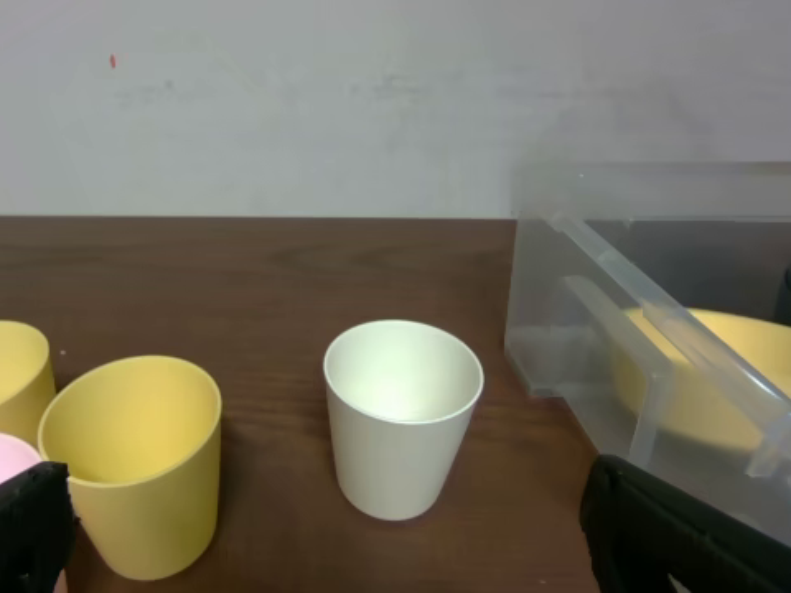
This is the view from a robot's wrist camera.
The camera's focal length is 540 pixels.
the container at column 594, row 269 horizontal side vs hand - right
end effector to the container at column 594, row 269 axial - 0.18 m
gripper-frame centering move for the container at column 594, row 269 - 0.14 m right, 0.03 m down
